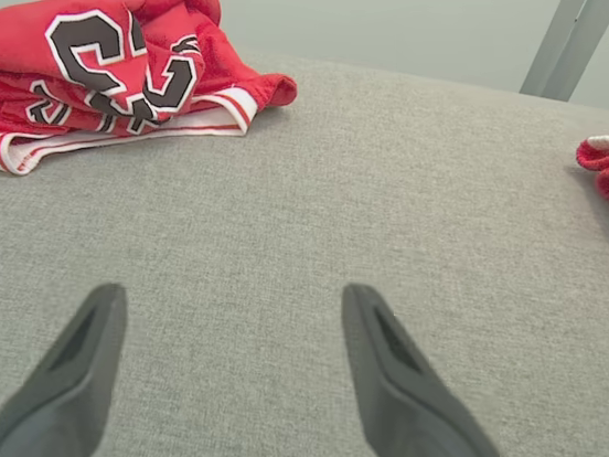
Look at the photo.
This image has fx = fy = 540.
As for the spot at pixel (54, 72) and the spot at pixel (330, 55), the farther away is the spot at pixel (330, 55).
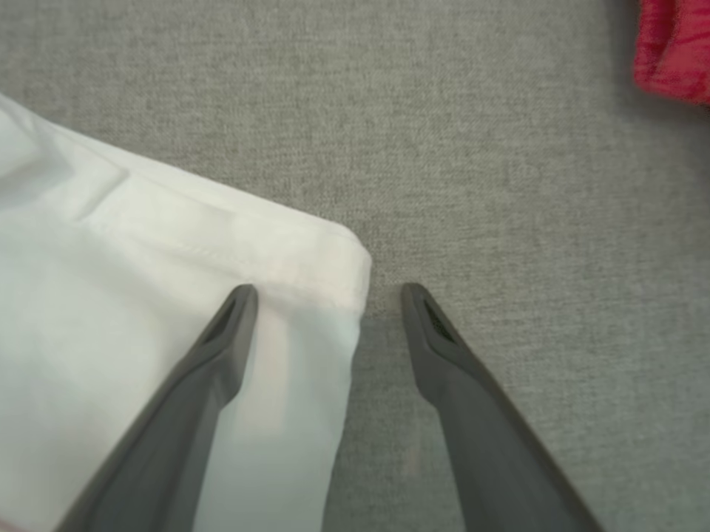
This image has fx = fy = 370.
As for the spot at pixel (350, 480) and the spot at pixel (535, 67), the farther away is the spot at pixel (535, 67).
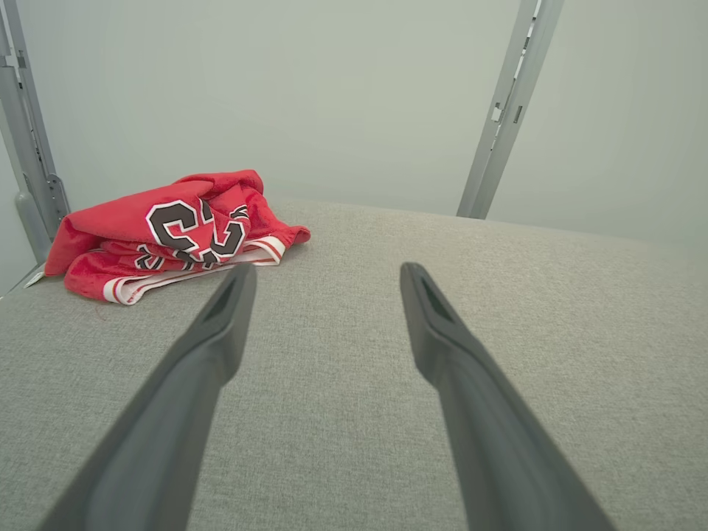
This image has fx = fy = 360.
As for the spot at pixel (478, 199) and the spot at pixel (542, 274), the farther away is the spot at pixel (478, 199).
